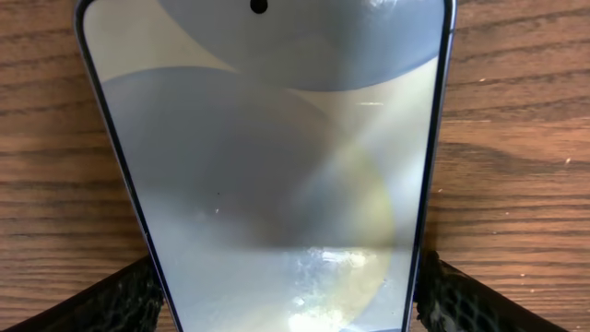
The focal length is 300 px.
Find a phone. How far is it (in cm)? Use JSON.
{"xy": [276, 166], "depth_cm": 7.4}
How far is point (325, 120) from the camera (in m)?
0.069
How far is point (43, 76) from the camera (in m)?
0.070
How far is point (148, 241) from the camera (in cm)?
8.5
